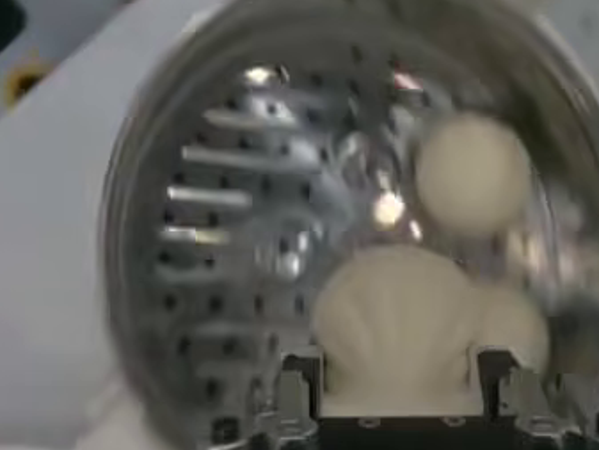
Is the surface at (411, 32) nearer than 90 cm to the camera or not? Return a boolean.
true
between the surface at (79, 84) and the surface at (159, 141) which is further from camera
the surface at (79, 84)
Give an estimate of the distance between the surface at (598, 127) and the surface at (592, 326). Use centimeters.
roughly 12.2 cm
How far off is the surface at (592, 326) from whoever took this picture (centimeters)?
roughly 34.0 cm
